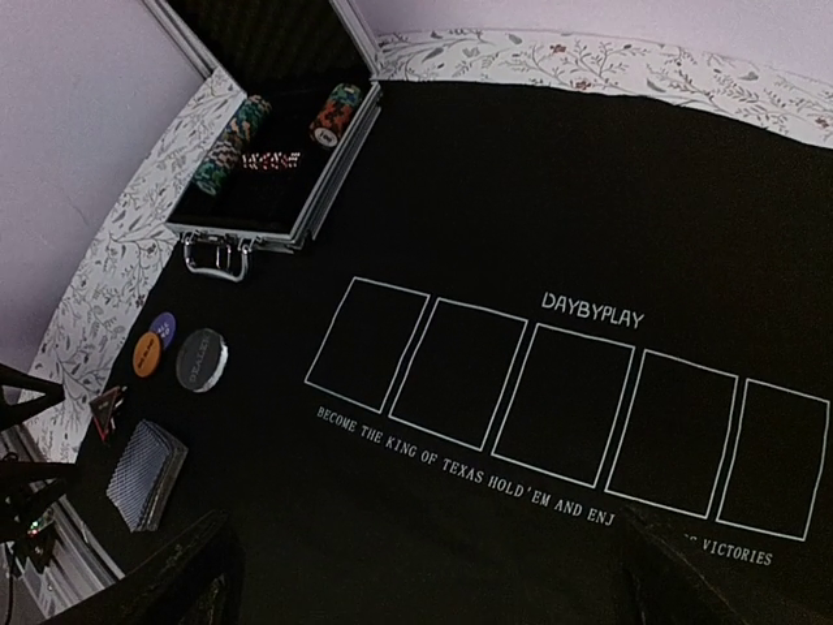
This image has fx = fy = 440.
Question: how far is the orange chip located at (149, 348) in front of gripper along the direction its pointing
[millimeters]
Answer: About 286 millimeters.

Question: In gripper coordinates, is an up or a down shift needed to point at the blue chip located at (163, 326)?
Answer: Down.

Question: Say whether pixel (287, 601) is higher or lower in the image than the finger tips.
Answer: Lower.

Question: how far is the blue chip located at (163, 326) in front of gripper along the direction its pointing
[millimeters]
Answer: About 306 millimeters.

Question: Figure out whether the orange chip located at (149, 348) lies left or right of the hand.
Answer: Left.

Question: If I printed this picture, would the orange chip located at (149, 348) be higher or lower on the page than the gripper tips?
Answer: Higher.

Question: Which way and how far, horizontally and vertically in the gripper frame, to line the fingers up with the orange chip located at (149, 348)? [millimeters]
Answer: 281 millimeters left / 120 millimeters down.

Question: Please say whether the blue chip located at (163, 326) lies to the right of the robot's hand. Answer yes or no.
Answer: No.

